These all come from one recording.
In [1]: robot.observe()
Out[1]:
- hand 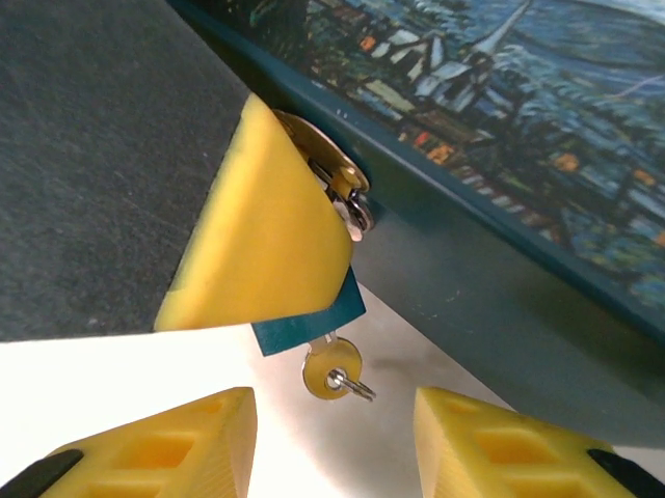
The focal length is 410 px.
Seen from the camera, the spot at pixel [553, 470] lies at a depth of 6 centimetres.
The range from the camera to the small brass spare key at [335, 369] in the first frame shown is 9 centimetres.
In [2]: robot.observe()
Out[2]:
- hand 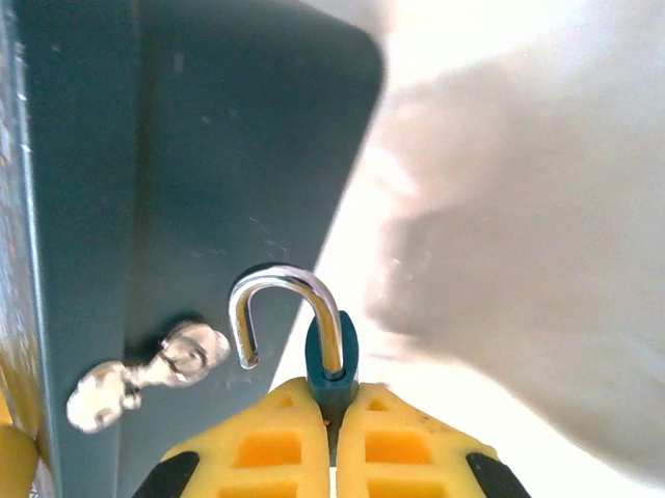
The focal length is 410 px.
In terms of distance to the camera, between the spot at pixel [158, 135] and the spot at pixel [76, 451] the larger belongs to the spot at pixel [76, 451].
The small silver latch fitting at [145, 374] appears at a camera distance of 10 centimetres.
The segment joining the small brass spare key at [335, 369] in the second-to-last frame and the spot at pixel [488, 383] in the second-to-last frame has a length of 6 centimetres.
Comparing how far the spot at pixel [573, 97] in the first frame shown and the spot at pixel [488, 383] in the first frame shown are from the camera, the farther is the spot at pixel [488, 383] in the first frame shown.
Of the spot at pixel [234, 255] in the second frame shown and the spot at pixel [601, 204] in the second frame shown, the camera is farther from the spot at pixel [234, 255] in the second frame shown.
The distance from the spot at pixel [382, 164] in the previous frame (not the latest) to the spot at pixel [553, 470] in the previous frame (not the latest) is 5 centimetres.
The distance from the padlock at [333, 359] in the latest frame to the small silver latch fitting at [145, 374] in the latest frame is 5 centimetres.
